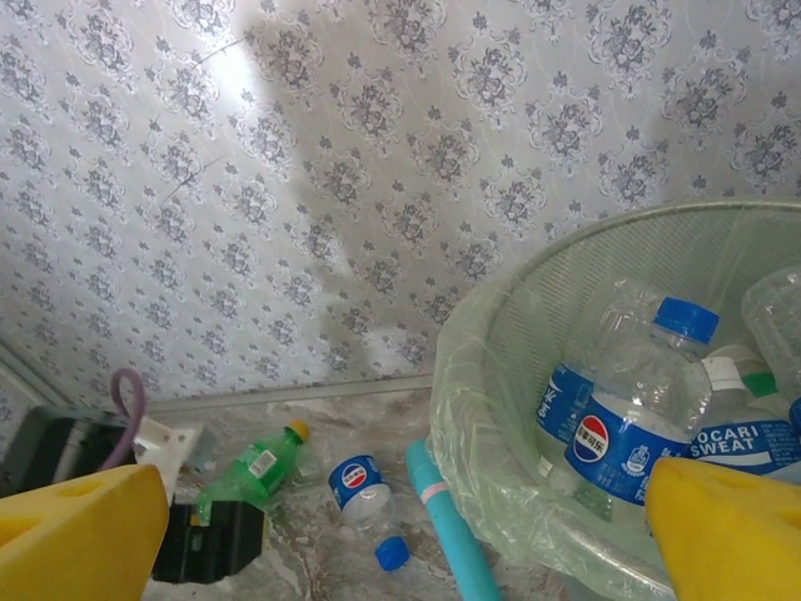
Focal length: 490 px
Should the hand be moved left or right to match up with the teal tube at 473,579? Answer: right
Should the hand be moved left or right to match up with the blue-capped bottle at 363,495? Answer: left
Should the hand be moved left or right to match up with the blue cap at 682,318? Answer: right
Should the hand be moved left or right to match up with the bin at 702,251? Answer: right
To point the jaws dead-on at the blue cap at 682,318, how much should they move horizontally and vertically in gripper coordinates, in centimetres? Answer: right: 15.5, down: 5.1
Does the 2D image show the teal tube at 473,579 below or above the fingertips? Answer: below
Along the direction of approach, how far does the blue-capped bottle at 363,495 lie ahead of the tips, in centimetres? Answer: 30.0
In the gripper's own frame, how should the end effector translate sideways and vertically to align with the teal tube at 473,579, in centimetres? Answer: right: 6.3, down: 33.3
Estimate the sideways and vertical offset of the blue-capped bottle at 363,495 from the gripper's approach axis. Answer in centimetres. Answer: left: 4.0, down: 32.4
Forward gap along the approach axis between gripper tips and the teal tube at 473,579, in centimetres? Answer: 21.4
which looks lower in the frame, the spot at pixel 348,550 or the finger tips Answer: the spot at pixel 348,550
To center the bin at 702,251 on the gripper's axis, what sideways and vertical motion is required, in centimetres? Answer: right: 21.0, down: 4.1
